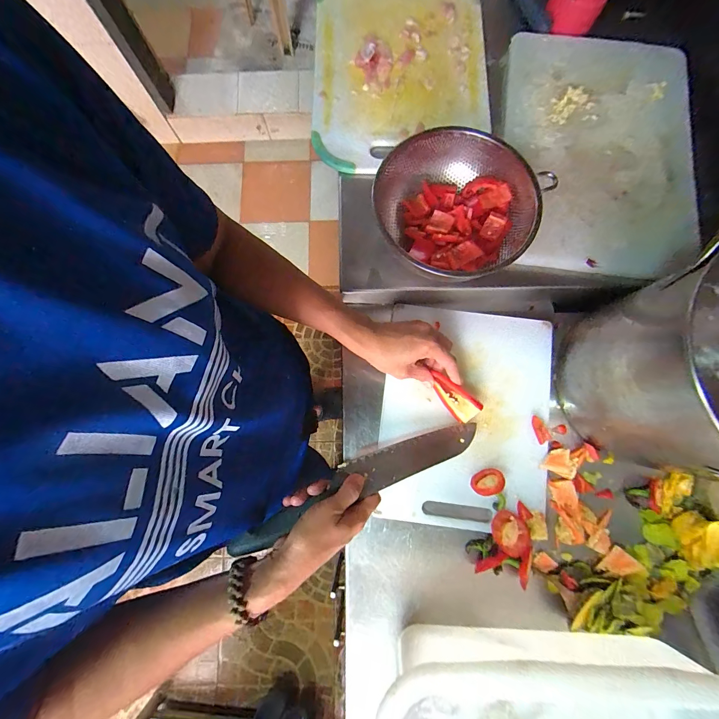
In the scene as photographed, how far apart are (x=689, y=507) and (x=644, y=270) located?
0.298 meters

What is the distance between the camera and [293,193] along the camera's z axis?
1.399m

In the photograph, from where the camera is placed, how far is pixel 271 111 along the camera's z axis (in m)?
1.286

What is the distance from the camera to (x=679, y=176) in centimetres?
42.6

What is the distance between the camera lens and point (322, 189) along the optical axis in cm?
136.0

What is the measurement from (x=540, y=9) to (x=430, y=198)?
368 mm

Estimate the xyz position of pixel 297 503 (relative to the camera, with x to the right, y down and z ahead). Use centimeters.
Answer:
(-6.4, 14.8, 33.5)

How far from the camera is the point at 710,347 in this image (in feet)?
1.183

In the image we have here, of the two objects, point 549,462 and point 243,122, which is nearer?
point 549,462

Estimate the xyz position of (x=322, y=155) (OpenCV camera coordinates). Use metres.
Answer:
(-0.051, -0.279, 0.446)

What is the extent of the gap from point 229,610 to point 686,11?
958 mm

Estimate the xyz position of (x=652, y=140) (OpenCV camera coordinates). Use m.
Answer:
(0.399, -0.298, 0.443)

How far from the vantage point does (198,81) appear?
1256mm

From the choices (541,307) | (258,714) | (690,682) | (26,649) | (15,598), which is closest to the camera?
(15,598)

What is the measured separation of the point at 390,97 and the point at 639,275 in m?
0.413

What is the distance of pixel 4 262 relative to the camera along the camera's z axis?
0.131m

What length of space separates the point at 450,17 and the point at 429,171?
0.904 ft

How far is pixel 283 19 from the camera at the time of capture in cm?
133.3

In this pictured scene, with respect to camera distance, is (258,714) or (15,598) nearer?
(15,598)

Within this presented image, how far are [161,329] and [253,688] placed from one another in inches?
55.32

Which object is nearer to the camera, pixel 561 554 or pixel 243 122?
pixel 561 554

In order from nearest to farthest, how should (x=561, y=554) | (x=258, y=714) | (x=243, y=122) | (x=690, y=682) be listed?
(x=690, y=682), (x=561, y=554), (x=258, y=714), (x=243, y=122)

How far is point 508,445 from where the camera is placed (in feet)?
1.340
